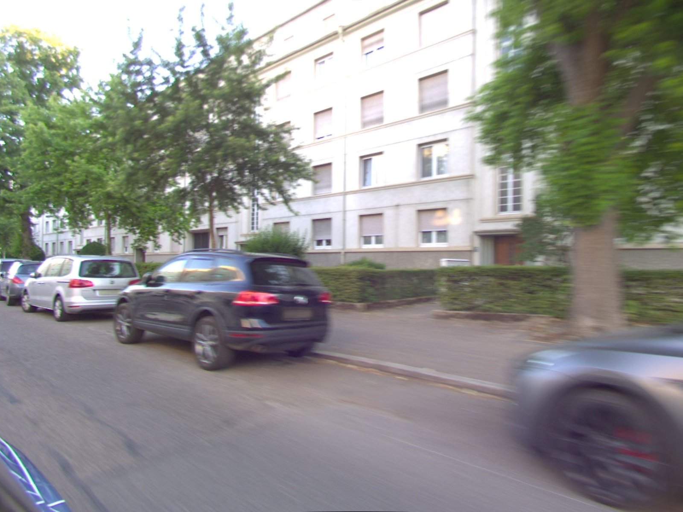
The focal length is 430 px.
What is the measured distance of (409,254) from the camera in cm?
1971

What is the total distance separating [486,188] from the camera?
17407mm

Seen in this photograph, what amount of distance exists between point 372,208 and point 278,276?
51.2 ft

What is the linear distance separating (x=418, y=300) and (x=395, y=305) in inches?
51.0

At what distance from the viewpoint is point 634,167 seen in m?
6.87

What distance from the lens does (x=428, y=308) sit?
12928 millimetres

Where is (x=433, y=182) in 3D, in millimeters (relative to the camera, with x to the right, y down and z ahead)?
(4131, -3213, 18909)

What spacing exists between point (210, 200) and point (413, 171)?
9105mm

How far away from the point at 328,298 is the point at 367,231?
1528 centimetres

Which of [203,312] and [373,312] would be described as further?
[373,312]

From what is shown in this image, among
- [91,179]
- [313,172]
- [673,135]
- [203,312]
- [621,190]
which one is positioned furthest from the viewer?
[91,179]

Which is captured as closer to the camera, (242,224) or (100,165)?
(100,165)

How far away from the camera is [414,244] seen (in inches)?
772

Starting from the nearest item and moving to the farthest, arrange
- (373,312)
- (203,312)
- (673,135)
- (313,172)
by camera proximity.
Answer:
1. (203,312)
2. (673,135)
3. (373,312)
4. (313,172)

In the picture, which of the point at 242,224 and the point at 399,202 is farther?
the point at 242,224

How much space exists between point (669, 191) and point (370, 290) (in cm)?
761

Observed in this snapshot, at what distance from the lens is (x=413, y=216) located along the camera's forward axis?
773 inches

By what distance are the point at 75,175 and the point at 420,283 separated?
53.2 feet

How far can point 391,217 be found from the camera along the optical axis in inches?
807

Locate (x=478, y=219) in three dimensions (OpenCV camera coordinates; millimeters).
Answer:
(5723, -1504, 17553)

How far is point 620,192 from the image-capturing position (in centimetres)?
683

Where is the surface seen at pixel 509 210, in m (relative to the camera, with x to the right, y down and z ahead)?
(8.02, -2.11, 19.98)

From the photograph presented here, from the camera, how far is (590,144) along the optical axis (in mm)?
6719
